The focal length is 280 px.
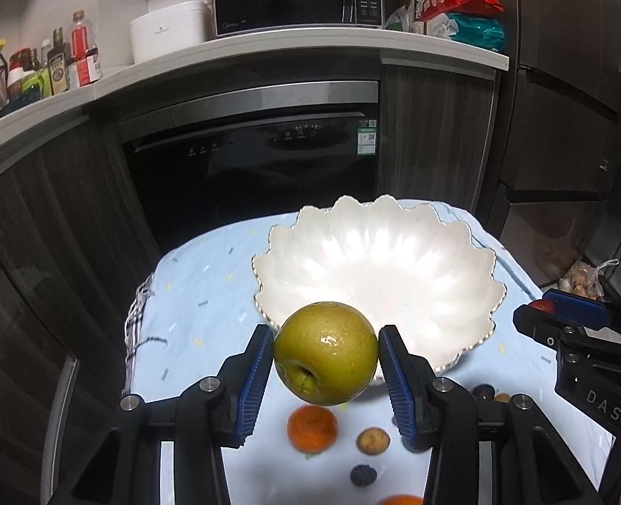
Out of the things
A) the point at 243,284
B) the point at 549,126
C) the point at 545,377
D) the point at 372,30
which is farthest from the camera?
the point at 549,126

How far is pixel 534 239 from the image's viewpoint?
0.688 m

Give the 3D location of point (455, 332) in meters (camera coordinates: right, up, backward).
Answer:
(0.156, -0.086, -0.265)

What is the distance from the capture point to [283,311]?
298mm

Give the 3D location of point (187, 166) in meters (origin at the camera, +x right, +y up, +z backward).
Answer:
(-0.280, 0.196, -0.575)

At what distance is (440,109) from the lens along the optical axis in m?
0.549

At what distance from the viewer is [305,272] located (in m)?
0.369

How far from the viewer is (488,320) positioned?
0.228 metres

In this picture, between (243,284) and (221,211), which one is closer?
(243,284)

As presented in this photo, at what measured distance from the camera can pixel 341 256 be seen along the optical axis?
0.394 meters

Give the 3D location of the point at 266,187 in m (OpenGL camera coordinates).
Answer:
(-0.103, 0.151, -0.641)

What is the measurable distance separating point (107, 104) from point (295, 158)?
466 mm

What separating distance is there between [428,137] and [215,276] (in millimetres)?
564

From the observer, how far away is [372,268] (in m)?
0.379

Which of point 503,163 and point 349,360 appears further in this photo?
point 503,163

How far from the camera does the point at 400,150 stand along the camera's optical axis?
614 millimetres

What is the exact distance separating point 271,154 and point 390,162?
28.1 cm

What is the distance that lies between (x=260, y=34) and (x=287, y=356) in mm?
540

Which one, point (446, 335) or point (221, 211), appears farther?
point (221, 211)

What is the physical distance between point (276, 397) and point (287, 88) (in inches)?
21.16

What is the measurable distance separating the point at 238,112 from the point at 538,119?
708 millimetres

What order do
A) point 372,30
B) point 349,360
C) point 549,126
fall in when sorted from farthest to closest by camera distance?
point 549,126, point 372,30, point 349,360

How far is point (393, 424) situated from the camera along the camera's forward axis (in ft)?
0.713
